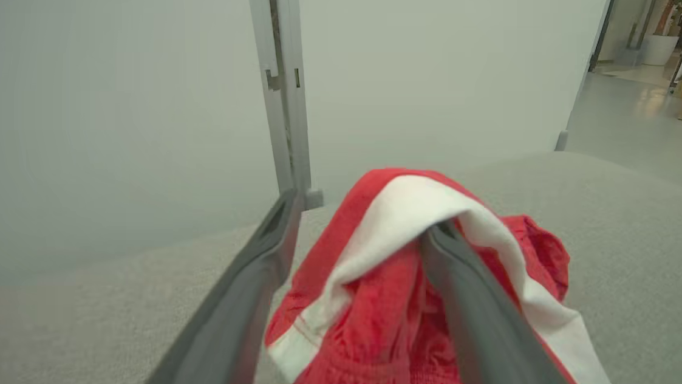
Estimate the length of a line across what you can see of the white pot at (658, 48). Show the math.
True span ≈ 36.4 cm
Endpoints: (657, 65), (659, 35)
Span in the image = √((659 − 657)² + (65 − 35)²) = 30 px
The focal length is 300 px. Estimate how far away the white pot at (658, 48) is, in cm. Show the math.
Depth = focal length × true span / span in the image = 300 × 36.4 / 30 = 364.0 cm
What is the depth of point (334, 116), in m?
0.622
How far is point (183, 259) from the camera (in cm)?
29.6
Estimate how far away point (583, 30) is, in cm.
85.4
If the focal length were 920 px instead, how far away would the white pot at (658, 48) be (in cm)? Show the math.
Depth = focal length × true span / span in the image = 920 × 36.4 / 30 = 1116.3 cm
